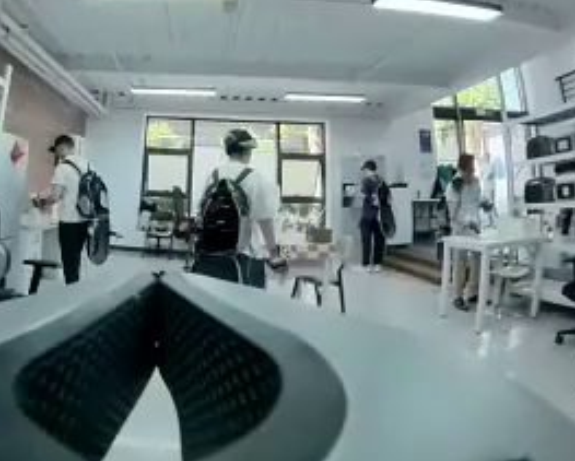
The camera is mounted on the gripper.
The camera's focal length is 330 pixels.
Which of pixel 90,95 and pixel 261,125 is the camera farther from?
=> It would be pixel 261,125.
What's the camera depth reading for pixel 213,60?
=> Around 366cm.
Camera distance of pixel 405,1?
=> I'd estimate 204cm.
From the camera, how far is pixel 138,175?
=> About 447cm.
